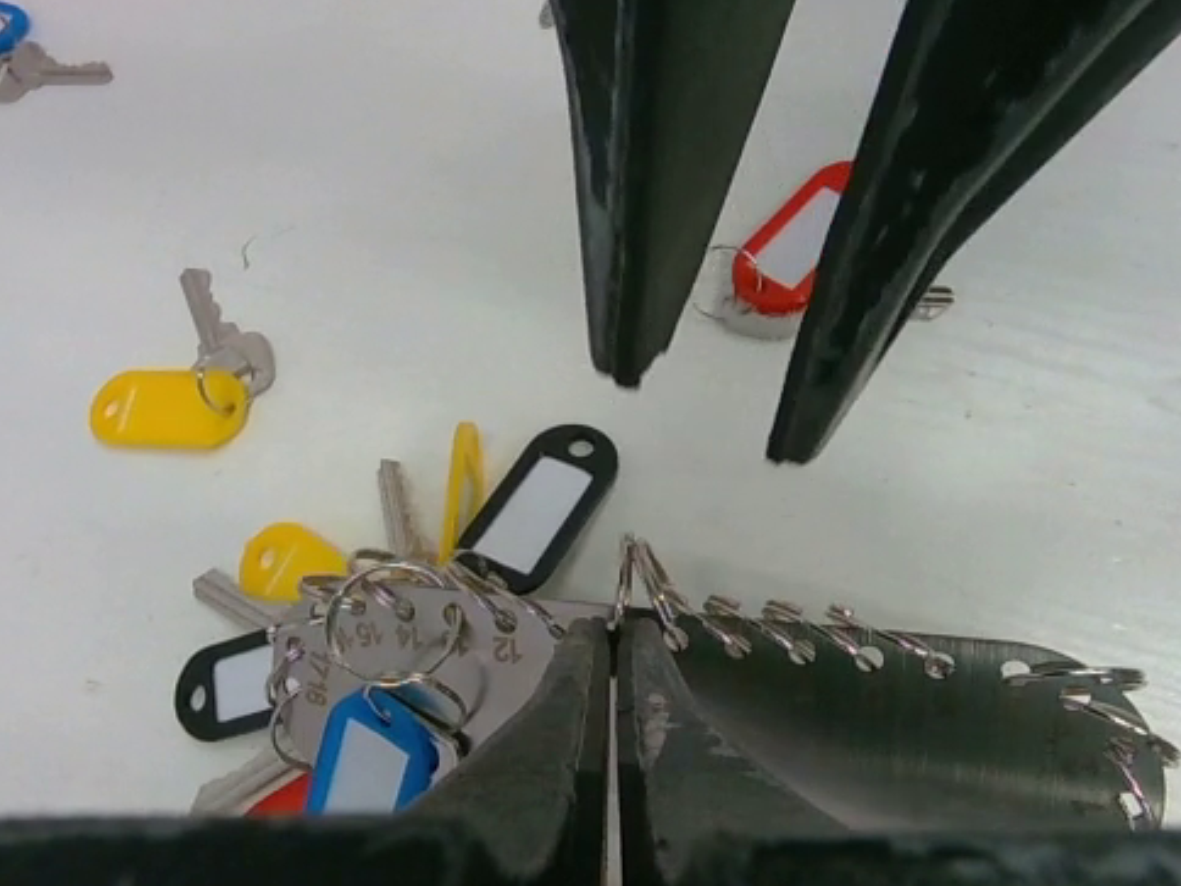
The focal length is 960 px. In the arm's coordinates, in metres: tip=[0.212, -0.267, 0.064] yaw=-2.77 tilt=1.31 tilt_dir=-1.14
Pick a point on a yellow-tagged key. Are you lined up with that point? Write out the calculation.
Yellow-tagged key: at (145, 408)
Where the gripper would land if it went straight down: (676, 709)
Error right in the picture ≈ -0.137 m
Error up in the picture ≈ 0.086 m
Picture right, in the arm's axes = (cos(yaw), sin(yaw)) = (cos(-2.77), sin(-2.77)) = (-0.932, -0.363)
Picture up, in the arm's axes = (-sin(yaw), cos(yaw)) = (0.363, -0.932)
Move = error right × picture right + error up × picture up = -0.137 × (-0.932, -0.363) + 0.086 × (0.363, -0.932) = (0.159, -0.030) m
New position = tip + move = (0.212, -0.267) + (0.159, -0.030) = (0.371, -0.297) m
Distance to move = √(0.159² + (-0.030)²) = 0.162 m
Lined up (within 0.02 m)? 0.162 ≥ 0.02, so no
